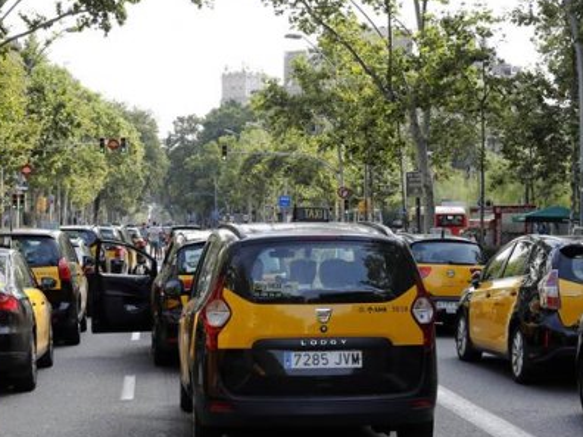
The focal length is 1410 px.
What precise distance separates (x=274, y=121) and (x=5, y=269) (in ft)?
150

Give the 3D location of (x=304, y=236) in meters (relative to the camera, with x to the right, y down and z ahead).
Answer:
(0.08, 0.12, 9.40)

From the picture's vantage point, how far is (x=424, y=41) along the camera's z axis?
46.1 meters

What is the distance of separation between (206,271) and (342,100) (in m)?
51.3

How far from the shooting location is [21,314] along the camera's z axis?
1414 cm

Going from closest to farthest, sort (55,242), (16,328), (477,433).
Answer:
(477,433), (16,328), (55,242)

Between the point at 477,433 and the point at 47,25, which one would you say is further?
the point at 47,25

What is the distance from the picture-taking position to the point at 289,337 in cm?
919

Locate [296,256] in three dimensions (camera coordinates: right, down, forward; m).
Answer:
(0.03, 0.26, 9.41)

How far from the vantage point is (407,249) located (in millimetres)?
9609

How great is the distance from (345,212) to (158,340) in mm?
58112

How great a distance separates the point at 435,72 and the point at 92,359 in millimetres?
29221

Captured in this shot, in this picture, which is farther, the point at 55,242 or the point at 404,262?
the point at 55,242

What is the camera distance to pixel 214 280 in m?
9.53

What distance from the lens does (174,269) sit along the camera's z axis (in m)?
16.9

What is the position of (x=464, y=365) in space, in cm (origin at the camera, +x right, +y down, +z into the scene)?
(208, 177, 1683)

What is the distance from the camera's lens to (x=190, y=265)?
16.9 m

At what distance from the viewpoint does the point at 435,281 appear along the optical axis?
21698 mm

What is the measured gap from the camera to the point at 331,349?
921 centimetres

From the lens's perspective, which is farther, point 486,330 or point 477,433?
point 486,330

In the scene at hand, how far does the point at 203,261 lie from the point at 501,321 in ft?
16.5

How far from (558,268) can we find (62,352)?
314 inches

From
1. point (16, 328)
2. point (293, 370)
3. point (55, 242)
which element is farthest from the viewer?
point (55, 242)
